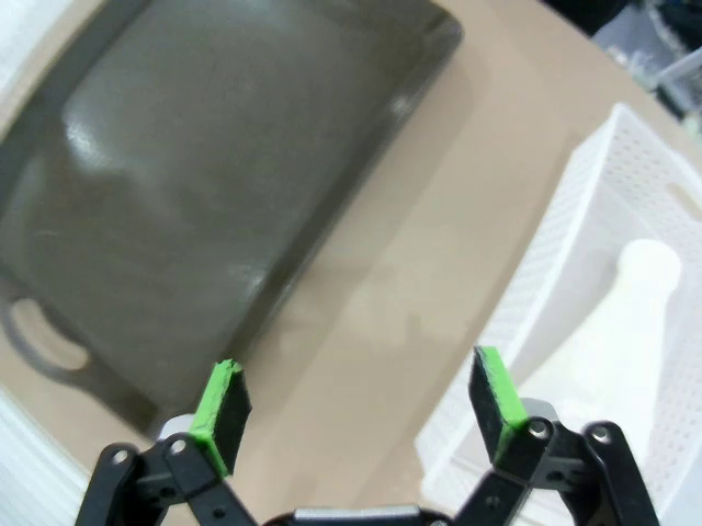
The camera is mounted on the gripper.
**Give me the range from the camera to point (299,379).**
About 26.6 cm from the camera.

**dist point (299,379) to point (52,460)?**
Around 30.4 cm.

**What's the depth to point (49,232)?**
It's about 25.2 cm away.

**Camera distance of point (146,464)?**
Maybe 8.3 cm.

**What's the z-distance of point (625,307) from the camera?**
Depth: 26.8 cm.

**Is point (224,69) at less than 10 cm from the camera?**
No.

